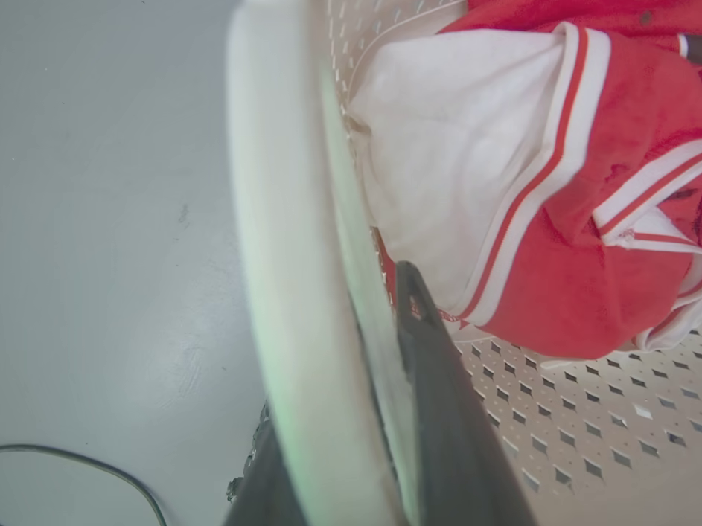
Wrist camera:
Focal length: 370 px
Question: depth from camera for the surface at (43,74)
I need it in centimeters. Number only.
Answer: 35.3

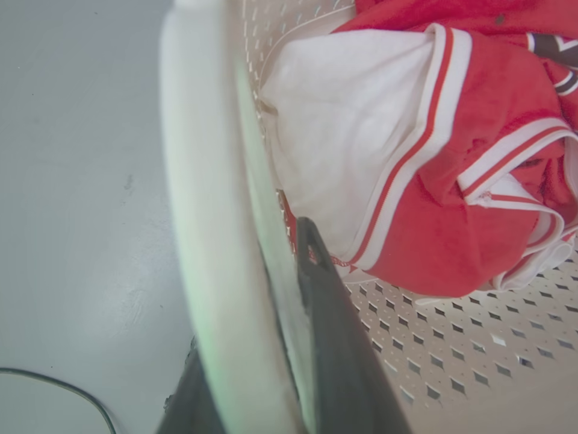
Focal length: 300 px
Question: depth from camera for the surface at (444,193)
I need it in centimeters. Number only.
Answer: 19.2

